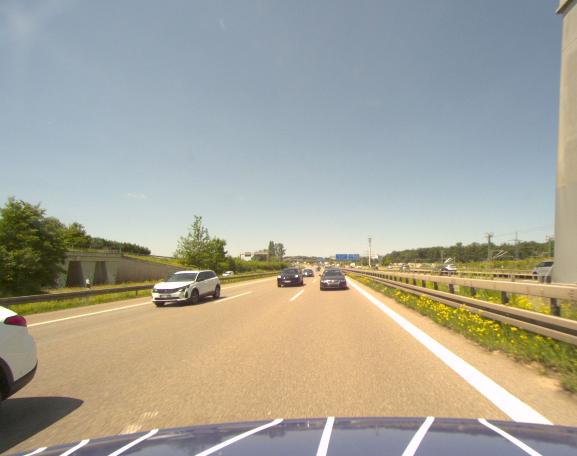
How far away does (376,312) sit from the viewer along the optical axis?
997 cm

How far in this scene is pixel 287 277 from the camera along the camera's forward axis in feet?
80.1

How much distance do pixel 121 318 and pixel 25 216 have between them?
753 inches

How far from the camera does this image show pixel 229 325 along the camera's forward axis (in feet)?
28.8

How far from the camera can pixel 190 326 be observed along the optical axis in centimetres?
929

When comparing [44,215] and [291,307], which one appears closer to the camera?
[291,307]

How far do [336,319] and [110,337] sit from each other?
628 cm

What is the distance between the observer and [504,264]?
48.0 meters

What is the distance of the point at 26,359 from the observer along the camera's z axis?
3406 mm

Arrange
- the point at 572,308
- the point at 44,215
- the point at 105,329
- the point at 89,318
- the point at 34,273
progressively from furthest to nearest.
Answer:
the point at 44,215, the point at 34,273, the point at 89,318, the point at 105,329, the point at 572,308

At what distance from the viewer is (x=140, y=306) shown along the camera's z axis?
52.4 feet

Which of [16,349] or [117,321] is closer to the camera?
[16,349]

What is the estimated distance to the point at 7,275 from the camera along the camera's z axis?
22576 millimetres

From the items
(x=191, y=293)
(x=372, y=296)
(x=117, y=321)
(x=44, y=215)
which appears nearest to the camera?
(x=117, y=321)

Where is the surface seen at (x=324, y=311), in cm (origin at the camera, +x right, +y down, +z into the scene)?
(140, 313, 1065)

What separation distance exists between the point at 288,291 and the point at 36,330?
1826cm

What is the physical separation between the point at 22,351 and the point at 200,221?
4580cm

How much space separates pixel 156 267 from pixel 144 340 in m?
69.5

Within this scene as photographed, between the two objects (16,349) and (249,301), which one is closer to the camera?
(16,349)

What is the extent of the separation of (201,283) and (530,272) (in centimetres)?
4233

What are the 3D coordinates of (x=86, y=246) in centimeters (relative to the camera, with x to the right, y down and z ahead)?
(-2893, 320, 4781)

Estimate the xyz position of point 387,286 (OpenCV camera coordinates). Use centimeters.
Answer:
(556, 325, 1547)

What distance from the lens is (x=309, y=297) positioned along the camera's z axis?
52.7 ft
